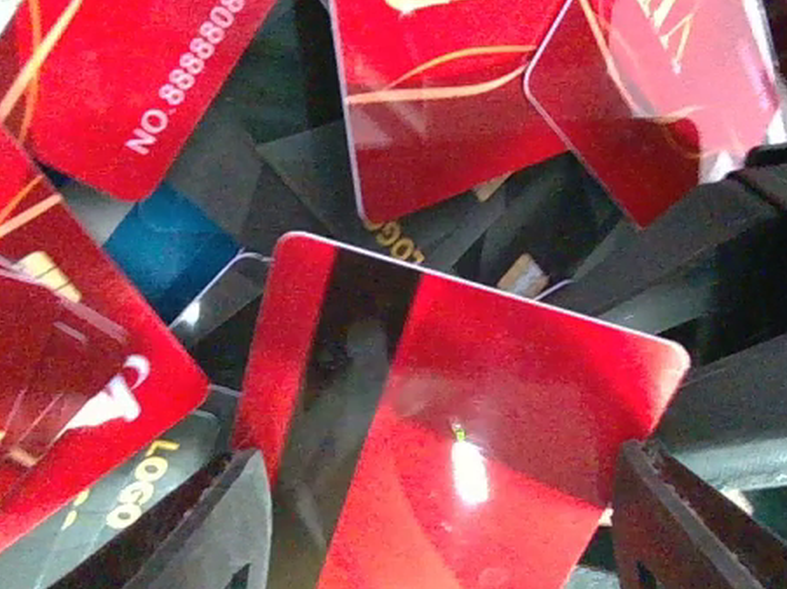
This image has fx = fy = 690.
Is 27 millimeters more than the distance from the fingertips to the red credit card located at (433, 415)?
yep
